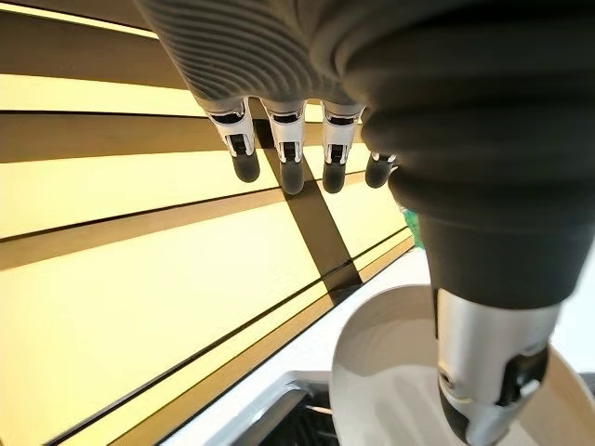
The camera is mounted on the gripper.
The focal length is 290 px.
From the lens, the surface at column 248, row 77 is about eight centimetres away.
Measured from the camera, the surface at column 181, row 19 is six centimetres away.
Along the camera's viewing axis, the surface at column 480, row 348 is eight centimetres out.
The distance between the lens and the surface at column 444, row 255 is seven centimetres.
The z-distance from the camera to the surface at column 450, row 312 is eight centimetres.
